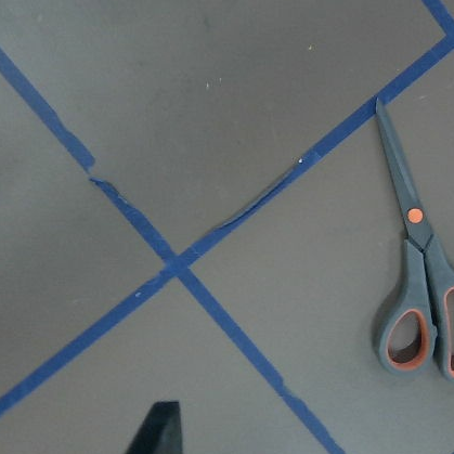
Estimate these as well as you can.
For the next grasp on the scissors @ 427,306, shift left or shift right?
Right
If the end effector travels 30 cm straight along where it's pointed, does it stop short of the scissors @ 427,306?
No
